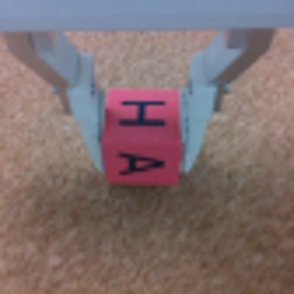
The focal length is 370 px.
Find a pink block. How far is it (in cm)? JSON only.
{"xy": [141, 141], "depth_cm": 16.5}
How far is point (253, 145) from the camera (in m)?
0.206
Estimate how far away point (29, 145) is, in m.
0.213
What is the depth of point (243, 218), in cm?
18.1
